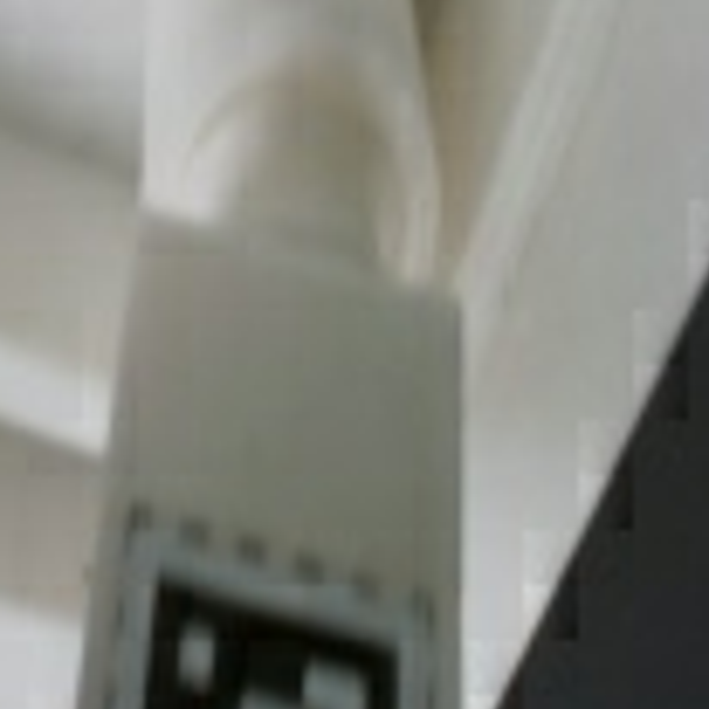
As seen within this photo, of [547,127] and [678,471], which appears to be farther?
[678,471]

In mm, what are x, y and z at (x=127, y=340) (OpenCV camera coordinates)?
(-19, -1, 91)

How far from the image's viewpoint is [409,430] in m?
0.09

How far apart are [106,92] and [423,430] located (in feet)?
0.22

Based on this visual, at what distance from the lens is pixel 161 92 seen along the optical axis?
11.7cm

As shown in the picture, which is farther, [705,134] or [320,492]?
[705,134]

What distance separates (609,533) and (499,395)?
6.0cm

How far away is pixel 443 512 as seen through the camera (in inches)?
3.63

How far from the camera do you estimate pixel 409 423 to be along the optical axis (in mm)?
94

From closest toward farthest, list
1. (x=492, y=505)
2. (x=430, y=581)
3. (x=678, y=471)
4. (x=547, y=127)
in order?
(x=430, y=581)
(x=547, y=127)
(x=492, y=505)
(x=678, y=471)

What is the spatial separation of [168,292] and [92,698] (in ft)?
0.07

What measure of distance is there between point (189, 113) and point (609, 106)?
4.5cm

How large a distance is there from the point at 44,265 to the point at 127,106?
0.065ft

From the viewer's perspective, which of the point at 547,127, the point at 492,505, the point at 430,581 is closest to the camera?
the point at 430,581

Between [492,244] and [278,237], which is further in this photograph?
[492,244]

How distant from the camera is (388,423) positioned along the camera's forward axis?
94 mm

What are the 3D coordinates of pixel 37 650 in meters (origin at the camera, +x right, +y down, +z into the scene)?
(-0.043, 0.023, 0.142)

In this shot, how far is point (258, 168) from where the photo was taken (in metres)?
0.11

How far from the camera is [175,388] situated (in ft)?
0.29

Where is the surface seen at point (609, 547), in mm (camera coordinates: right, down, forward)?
(43, 19, 192)

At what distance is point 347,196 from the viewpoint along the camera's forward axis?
108 mm

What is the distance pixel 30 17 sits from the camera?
0.14m

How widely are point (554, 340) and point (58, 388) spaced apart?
0.195ft
